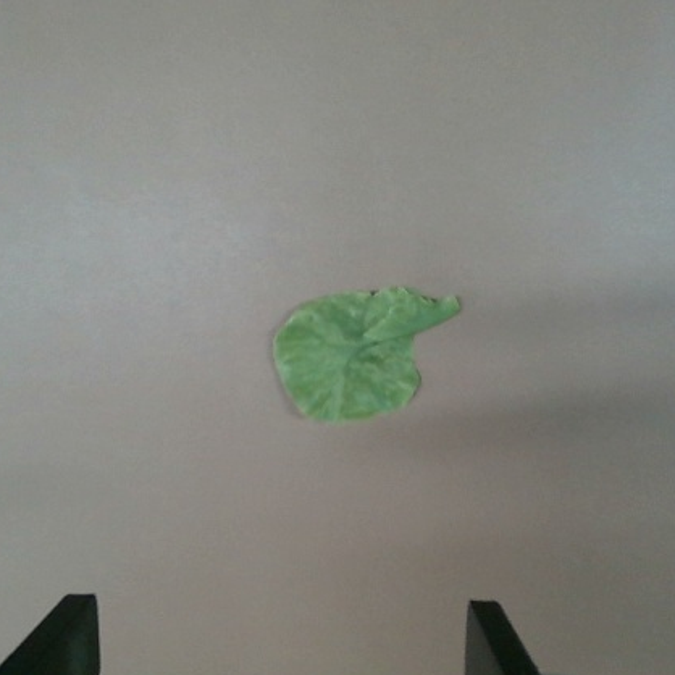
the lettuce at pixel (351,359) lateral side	right
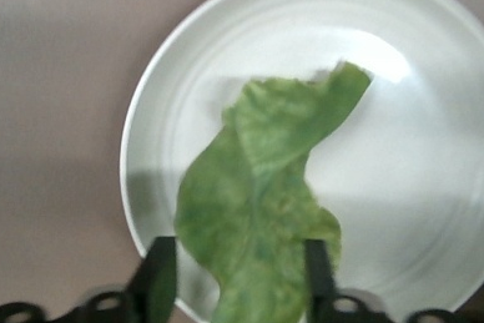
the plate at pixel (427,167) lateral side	right
